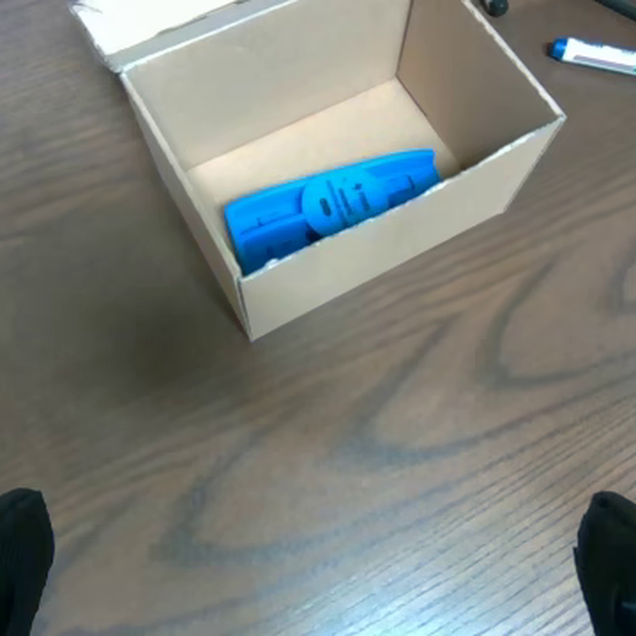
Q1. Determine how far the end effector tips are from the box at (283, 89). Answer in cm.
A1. 32.9

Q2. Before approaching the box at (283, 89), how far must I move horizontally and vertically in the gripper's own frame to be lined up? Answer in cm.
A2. left by 1.8, up by 4.3

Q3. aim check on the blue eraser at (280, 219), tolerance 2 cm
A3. no

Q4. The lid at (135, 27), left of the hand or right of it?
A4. left

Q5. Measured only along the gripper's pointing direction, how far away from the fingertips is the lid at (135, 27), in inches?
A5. 15.3

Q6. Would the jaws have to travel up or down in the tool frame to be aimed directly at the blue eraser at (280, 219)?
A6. down

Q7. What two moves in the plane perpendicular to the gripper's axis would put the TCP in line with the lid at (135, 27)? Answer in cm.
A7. left by 12.6, up by 8.0

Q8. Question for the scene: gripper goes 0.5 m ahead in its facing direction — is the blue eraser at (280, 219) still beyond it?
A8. no

